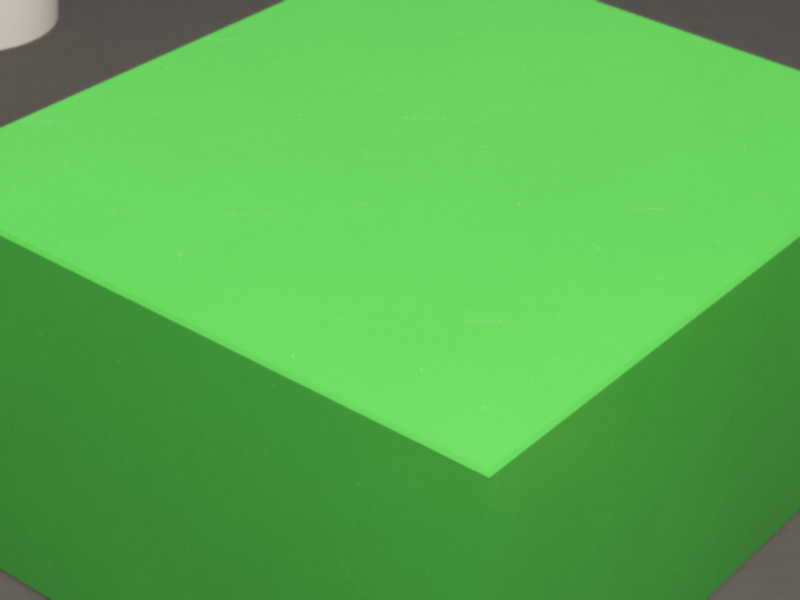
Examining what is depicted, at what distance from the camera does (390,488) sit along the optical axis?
360 mm

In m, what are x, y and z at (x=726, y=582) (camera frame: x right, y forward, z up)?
(0.073, 0.462, -0.064)

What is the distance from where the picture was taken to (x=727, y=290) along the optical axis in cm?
39.9

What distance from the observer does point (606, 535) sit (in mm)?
395

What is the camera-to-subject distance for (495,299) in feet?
1.281

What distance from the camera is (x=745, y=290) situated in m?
0.406

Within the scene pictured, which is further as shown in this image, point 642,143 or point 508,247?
point 642,143

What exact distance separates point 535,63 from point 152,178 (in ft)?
0.345

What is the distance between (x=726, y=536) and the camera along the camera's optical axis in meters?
0.451

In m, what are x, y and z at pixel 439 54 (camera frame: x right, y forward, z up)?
(0.009, 0.482, 0.058)

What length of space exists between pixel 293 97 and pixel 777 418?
0.128 metres

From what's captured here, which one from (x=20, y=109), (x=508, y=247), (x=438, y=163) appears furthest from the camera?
(x=20, y=109)

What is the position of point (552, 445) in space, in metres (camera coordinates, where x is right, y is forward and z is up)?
(0.027, 0.359, -0.025)

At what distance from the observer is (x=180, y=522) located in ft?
1.321

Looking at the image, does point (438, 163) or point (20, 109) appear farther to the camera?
point (20, 109)

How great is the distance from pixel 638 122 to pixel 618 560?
10.6 centimetres

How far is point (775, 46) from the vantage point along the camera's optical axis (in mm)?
711

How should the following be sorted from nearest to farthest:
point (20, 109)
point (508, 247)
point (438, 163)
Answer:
point (508, 247), point (438, 163), point (20, 109)

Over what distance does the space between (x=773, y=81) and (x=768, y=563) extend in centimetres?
11.2

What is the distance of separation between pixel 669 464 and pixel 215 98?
0.131 metres

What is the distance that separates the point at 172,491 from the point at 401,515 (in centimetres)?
5.9

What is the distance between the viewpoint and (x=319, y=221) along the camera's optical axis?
412 millimetres
